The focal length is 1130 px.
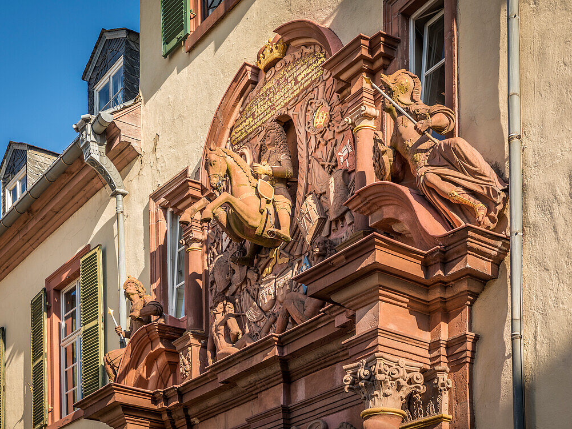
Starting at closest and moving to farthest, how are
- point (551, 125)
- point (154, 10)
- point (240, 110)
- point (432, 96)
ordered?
1. point (551, 125)
2. point (432, 96)
3. point (240, 110)
4. point (154, 10)

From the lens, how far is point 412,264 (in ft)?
21.1

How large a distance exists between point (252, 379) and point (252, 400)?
276 millimetres

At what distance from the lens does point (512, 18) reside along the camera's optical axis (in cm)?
659

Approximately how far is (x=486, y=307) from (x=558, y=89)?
1279 millimetres

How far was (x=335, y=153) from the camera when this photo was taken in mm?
8008

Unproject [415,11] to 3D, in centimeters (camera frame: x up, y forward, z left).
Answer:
(141, 785, -90)

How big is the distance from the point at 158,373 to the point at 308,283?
2930 mm

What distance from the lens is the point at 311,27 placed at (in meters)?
8.59

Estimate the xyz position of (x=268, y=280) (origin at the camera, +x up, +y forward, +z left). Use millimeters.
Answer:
(-494, 8492, 133)

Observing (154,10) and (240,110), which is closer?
(240,110)

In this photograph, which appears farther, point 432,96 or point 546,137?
point 432,96

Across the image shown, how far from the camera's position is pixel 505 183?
6.47 meters

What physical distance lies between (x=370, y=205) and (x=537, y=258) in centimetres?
117

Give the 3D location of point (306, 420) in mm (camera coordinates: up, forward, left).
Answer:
(-1403, 7699, -136)

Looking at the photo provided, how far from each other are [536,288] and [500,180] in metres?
0.74

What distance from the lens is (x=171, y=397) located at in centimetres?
922

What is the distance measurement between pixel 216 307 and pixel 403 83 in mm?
2780

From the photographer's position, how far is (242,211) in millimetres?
8383

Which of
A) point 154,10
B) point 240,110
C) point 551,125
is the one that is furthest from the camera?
point 154,10

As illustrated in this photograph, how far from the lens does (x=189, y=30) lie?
10883 mm

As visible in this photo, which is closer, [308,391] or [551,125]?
[551,125]

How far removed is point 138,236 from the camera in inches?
428
